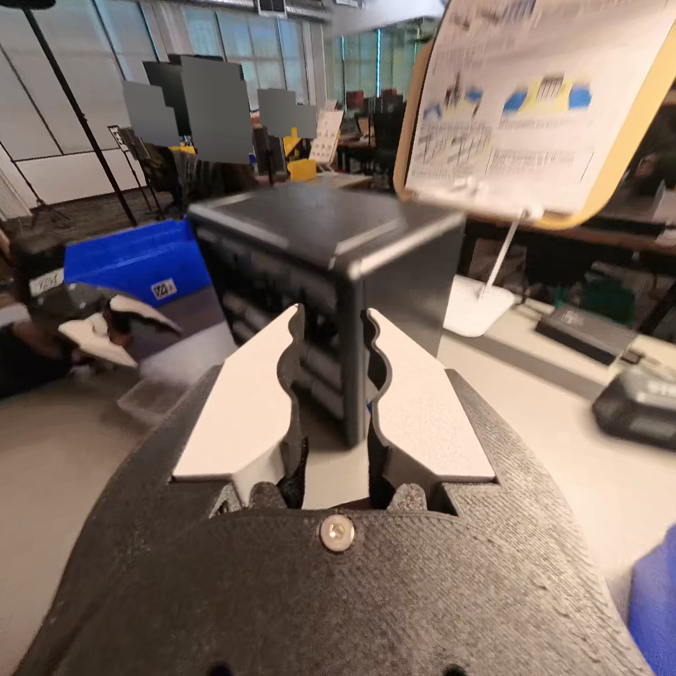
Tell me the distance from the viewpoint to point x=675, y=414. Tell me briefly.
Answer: About 26.8 centimeters from the camera.
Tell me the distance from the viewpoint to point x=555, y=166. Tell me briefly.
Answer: About 37.6 centimeters from the camera.
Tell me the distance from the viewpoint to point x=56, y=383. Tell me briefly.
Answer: About 42.5 centimeters from the camera.
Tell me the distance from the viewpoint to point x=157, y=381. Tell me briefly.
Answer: About 41.5 centimeters from the camera.
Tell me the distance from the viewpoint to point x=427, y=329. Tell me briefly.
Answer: About 30.6 centimeters from the camera.
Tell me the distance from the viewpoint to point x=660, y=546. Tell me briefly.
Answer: About 19.7 centimeters from the camera.
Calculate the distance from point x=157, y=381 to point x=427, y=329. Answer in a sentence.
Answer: My estimate is 38.4 centimeters.
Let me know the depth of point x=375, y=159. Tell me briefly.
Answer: Around 393.5 centimeters.
